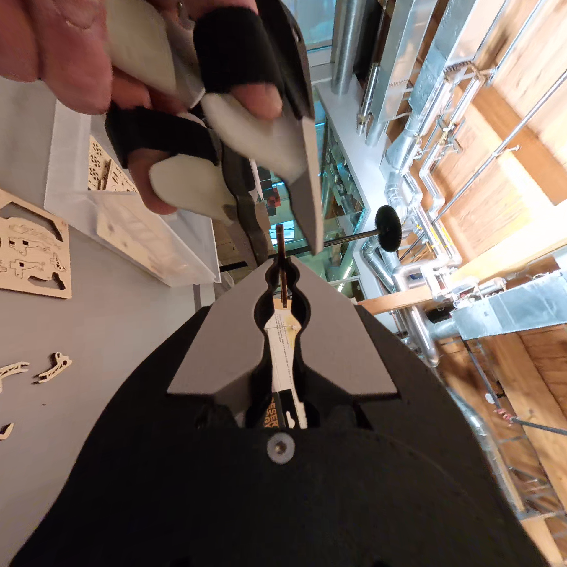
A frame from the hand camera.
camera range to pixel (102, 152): 0.4 m
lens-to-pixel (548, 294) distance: 1.6 m
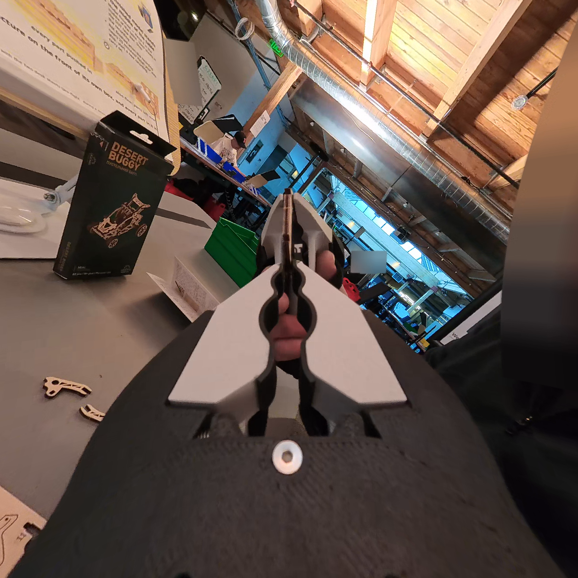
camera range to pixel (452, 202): 3.9 m
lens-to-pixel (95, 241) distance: 0.3 m
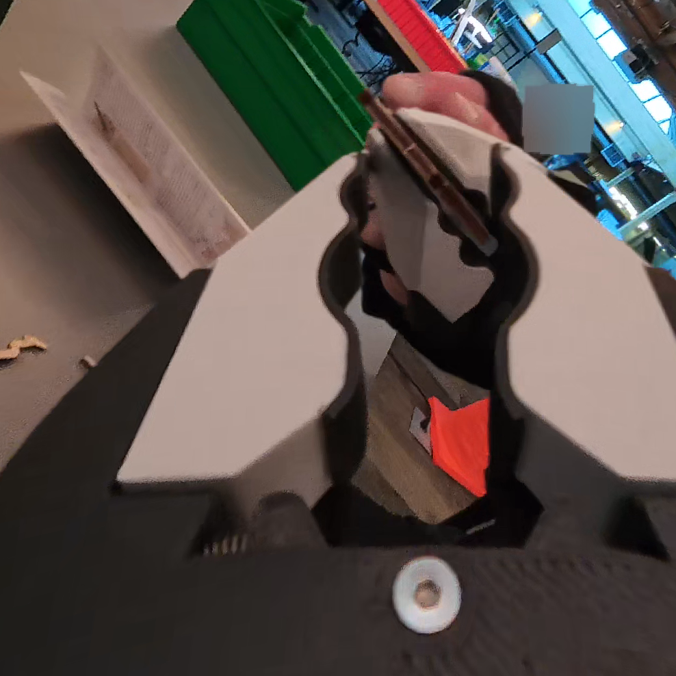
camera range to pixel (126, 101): 0.4 m
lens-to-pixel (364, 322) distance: 0.6 m
